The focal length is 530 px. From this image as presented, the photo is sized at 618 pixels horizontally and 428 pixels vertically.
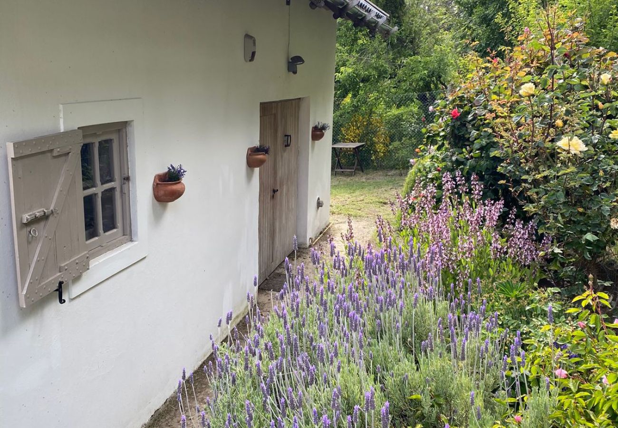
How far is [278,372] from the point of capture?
2799 mm

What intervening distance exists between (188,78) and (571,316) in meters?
3.40

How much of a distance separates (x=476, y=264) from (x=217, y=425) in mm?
2525

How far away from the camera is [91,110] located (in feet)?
10.5

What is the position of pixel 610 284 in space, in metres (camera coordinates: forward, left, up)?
(4.07, -2.29, -0.53)

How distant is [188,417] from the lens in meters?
4.03

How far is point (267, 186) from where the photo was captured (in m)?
6.90

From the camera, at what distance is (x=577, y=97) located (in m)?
4.79

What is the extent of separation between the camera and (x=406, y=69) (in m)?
16.2

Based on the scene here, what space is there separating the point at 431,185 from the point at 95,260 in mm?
3376

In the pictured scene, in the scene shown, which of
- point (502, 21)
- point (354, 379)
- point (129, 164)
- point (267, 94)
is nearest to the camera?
point (354, 379)

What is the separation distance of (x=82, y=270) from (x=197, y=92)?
204 cm

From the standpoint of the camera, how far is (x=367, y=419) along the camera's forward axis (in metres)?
2.35

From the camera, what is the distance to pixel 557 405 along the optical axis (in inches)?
99.1

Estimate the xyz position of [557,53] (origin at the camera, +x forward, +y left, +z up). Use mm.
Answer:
(5090, -2370, 1532)

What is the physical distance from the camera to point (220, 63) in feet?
16.3

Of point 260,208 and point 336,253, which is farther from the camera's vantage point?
point 260,208

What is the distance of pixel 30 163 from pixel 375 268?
2203 mm

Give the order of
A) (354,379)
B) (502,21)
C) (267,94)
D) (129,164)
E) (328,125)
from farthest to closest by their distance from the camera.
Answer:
(502,21) → (328,125) → (267,94) → (129,164) → (354,379)

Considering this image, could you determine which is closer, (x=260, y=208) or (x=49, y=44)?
(x=49, y=44)

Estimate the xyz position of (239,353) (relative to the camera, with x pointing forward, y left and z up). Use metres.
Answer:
(3.02, 0.39, -0.79)

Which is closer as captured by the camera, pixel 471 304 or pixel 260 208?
pixel 471 304

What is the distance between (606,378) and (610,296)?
2.27 meters
